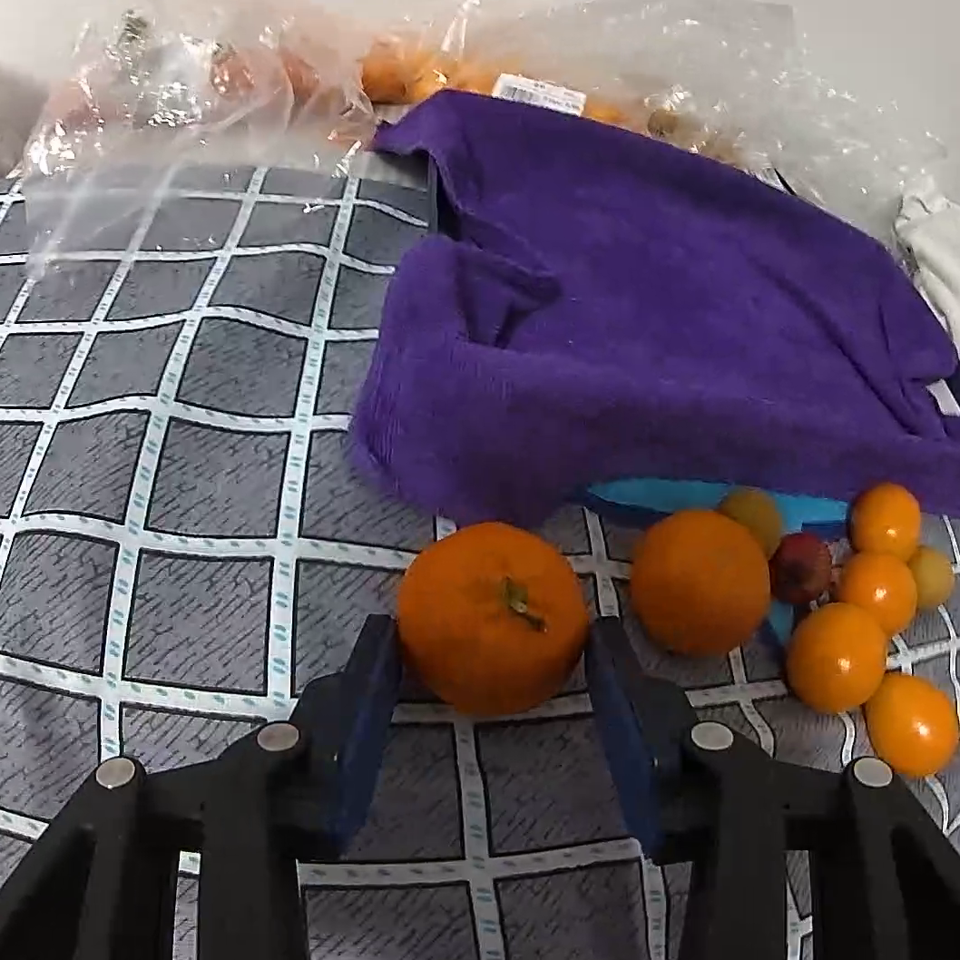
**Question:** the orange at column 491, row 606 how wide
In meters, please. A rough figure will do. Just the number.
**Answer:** 0.04

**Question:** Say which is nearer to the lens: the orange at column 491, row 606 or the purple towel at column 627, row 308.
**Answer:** orange

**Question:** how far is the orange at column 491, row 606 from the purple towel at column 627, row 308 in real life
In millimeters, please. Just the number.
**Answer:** 156

